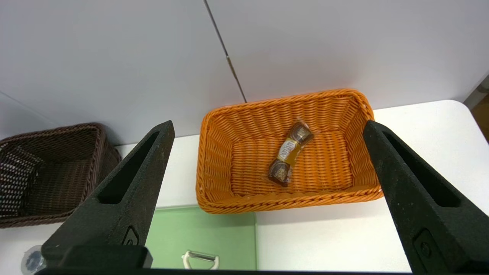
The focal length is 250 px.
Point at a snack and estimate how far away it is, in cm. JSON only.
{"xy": [299, 136], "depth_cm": 44.4}
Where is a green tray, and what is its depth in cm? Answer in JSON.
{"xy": [185, 229], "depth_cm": 46.7}
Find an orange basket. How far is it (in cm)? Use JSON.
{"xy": [245, 128], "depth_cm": 50.0}
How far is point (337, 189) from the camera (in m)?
0.432
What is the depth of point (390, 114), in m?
0.490
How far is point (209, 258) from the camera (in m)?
0.431
